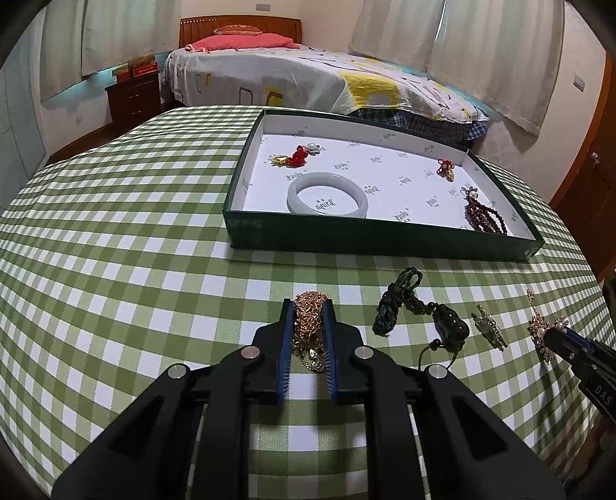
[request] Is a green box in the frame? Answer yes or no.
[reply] Yes
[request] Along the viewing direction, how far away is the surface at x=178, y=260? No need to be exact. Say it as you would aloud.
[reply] Fifteen centimetres
